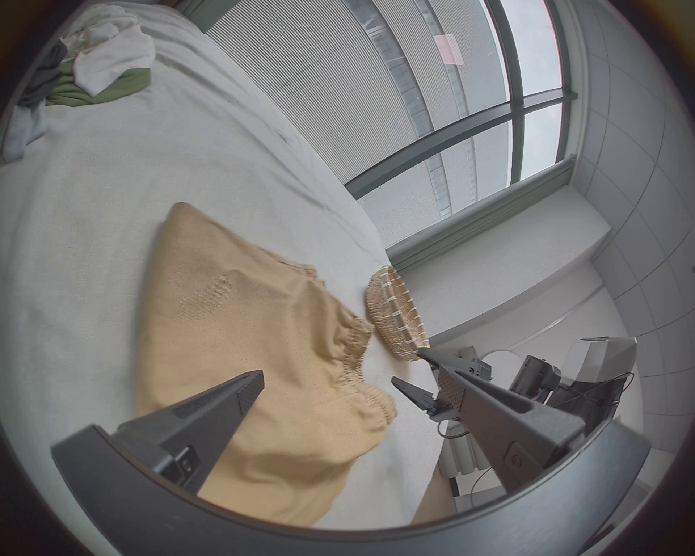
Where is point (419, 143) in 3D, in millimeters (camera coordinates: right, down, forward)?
(516, -964, 1104)

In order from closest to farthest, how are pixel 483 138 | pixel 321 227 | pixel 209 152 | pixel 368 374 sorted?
pixel 209 152, pixel 368 374, pixel 321 227, pixel 483 138

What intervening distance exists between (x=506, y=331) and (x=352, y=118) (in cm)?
255.3

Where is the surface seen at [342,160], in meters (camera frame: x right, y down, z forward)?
(-0.032, -0.796, 1.138)

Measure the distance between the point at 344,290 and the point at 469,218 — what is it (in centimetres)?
171.4

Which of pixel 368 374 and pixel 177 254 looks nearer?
pixel 177 254

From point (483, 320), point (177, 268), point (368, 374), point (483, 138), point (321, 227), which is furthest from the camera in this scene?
point (483, 320)

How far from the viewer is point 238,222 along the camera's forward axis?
20.4cm

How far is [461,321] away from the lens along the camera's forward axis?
5.260 feet

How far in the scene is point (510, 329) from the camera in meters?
1.708

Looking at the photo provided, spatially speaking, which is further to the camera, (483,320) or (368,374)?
(483,320)

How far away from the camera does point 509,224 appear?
5.142 ft

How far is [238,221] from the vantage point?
0.674 feet

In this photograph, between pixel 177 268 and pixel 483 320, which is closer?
pixel 177 268

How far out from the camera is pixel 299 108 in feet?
2.591

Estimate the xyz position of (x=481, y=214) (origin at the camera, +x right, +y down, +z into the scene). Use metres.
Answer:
(1.283, -0.604, 1.494)

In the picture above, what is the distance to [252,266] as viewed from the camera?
152mm

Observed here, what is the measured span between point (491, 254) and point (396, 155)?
134.7cm

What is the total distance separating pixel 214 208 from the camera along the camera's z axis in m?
0.178

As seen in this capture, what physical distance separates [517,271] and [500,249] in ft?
0.913

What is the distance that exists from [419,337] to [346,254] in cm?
33.8

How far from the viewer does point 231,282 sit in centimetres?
12.6

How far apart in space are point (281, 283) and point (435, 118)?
154.2 centimetres
